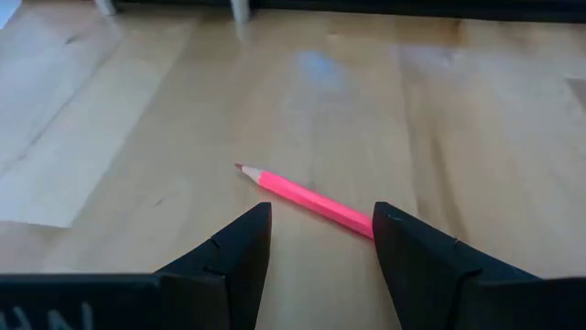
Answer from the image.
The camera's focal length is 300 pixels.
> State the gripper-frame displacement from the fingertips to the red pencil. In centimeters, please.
right by 1.3 cm, down by 0.4 cm, forward by 0.6 cm
